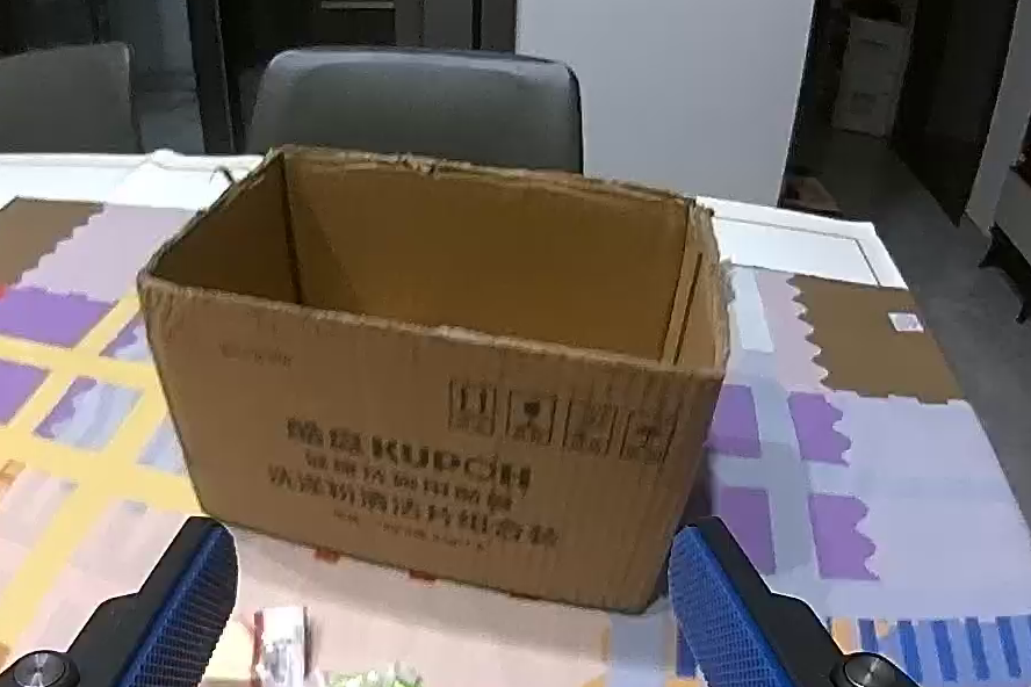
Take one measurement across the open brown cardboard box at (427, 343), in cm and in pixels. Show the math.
Physical size: about 20.7 cm
Opposite edges: (381, 566), (465, 161)
Apparent size = sqrt((465 - 381)^2 + (566 - 161)^2) = 414 px
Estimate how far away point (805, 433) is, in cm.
41.4
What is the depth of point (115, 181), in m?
0.740
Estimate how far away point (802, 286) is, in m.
0.560
